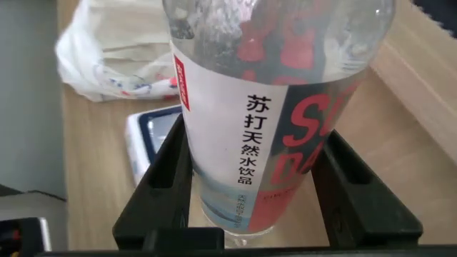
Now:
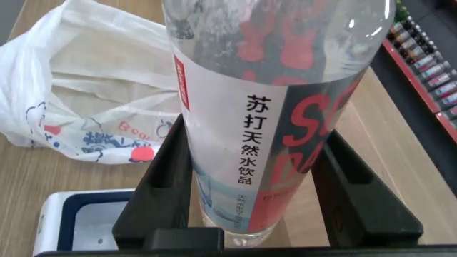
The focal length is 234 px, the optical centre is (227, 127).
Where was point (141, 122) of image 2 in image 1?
[170, 71]
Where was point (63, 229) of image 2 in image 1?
[142, 133]
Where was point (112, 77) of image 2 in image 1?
[139, 43]
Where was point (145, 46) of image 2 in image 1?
[155, 10]
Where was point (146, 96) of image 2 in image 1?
[168, 51]
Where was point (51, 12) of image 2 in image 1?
[83, 0]
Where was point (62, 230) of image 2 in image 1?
[142, 134]
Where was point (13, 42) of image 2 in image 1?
[67, 31]
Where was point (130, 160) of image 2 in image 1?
[171, 87]
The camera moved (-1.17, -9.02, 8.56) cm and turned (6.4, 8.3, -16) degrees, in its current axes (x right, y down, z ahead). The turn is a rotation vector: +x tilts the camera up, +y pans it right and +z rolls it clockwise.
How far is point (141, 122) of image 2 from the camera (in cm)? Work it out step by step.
Same point in image 1: (170, 71)
Lens distortion: small
Without the rotation = (170, 71) rotated by (-6.4, -8.3, 16) degrees = (150, 78)
Disparity in y = 78 - 122 = -44 px
Pixels from centre = 78 - 127 = -49 px
Depth = (focal length · move down - pixels from centre · move ahead) / disparity = (234 · (-9.02) - (-49) · 8.56) / (-44) = (-2110.68 - (-419.44)) / (-44) = -1691.24 / (-44) = 38.4 cm
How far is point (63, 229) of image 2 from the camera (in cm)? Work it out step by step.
Same point in image 1: (142, 133)
Lens distortion: small
Without the rotation = (142, 133) rotated by (-6.4, -8.3, 16) degrees = (99, 130)
Disparity in y = 130 - 229 = -99 px
Pixels from centre = 130 - 127 = 3 px
Depth = (focal length · move down - pixels from centre · move ahead) / disparity = (234 · (-9.02) - 3 · 8.56) / (-99) = (-2110.68 - 25.68) / (-99) = -2136.36 / (-99) = 21.6 cm
